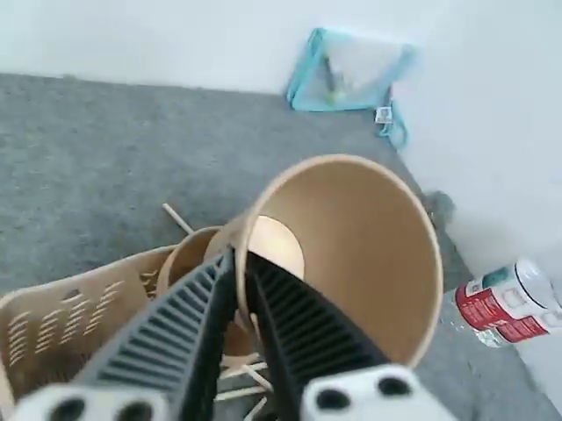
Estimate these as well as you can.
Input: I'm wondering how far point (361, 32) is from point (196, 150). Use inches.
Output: 12.2
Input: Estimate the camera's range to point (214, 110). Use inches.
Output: 21.5
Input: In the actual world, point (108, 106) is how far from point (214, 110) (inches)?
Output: 5.5
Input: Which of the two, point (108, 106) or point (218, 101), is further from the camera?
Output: point (218, 101)
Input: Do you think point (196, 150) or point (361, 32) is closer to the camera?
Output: point (196, 150)
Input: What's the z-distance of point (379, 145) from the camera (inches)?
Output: 27.8
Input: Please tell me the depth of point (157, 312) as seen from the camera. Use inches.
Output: 3.9
